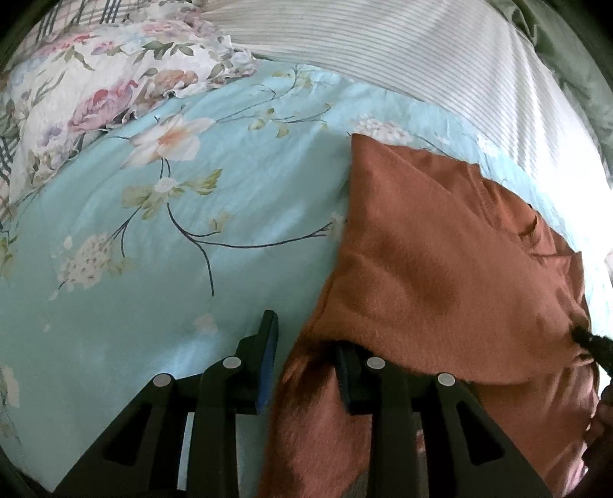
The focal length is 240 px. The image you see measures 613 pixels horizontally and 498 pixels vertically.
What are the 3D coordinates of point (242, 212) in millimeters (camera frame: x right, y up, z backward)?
(-42, 32, -159)

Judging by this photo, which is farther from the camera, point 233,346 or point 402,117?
point 402,117

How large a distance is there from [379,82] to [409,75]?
0.057 m

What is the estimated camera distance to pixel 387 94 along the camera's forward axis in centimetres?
29.5

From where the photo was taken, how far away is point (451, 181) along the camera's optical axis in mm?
208

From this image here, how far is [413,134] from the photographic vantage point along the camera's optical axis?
253 mm

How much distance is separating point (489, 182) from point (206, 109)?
0.359m

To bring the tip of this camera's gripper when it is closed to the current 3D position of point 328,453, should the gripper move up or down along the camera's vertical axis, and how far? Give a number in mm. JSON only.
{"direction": "down", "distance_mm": 53}

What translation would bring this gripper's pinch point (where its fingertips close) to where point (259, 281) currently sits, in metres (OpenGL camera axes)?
(-0.024, 0.021, -0.003)

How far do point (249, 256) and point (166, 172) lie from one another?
116 mm

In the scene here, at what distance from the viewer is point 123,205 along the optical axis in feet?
0.477

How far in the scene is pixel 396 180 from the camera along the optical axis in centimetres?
17.5

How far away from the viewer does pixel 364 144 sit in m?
0.196

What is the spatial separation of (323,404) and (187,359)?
0.231 ft

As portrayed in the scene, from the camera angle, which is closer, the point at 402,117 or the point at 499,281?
the point at 499,281

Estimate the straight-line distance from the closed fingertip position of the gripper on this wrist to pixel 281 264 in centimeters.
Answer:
3.5

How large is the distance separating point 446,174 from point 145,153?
1.032ft

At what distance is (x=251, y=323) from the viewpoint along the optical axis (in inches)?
4.72

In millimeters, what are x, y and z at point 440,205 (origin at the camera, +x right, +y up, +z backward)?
(118, 45, -173)

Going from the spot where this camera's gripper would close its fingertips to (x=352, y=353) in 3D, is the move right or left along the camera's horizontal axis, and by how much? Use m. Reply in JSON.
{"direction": "right", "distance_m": 0.020}

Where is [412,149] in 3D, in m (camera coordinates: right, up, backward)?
(0.123, 0.121, -0.224)

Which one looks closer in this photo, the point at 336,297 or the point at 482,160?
the point at 336,297

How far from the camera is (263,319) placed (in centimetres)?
11.0

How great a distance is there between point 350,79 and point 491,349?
1.327 ft

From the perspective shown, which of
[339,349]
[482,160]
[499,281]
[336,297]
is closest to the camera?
[339,349]

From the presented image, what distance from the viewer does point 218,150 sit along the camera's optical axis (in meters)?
0.192

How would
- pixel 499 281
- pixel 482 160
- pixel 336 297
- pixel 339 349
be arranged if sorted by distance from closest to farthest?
pixel 339 349 → pixel 336 297 → pixel 499 281 → pixel 482 160
